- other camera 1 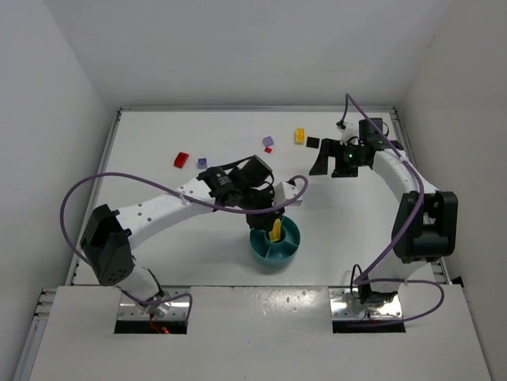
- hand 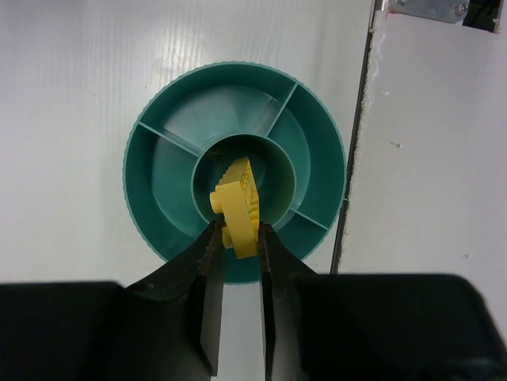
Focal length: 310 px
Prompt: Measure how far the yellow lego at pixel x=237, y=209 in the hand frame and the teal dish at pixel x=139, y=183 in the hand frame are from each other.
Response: Roughly 12.1 cm

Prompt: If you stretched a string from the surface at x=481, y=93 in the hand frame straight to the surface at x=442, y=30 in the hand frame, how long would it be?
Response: Roughly 7.6 cm

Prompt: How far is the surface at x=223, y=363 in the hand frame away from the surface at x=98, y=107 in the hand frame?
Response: Roughly 25.1 cm

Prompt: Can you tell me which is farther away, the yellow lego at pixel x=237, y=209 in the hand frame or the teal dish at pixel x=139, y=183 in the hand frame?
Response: The teal dish

